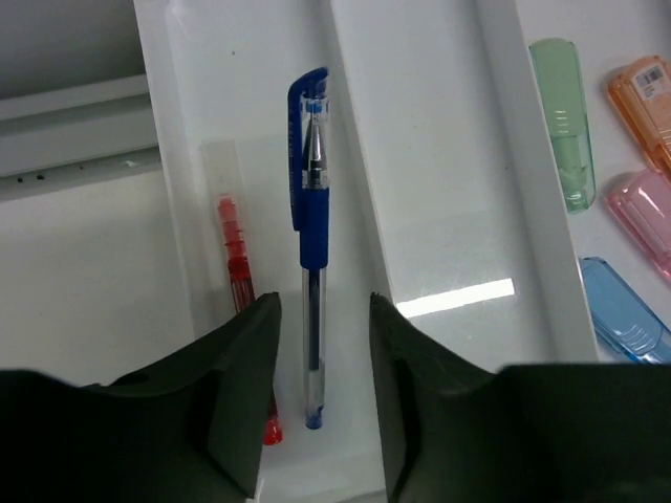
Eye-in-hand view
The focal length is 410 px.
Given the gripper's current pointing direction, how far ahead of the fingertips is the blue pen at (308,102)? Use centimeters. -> About 2.7 centimeters
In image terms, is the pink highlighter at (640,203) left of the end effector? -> Nope
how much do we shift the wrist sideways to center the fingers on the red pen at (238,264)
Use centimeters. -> Left: 3.9 centimeters
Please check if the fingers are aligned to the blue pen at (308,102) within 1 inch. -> Nope
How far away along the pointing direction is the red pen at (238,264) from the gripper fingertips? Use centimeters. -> About 3.5 centimeters
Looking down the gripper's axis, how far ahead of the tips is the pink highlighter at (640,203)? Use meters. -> About 0.062 meters
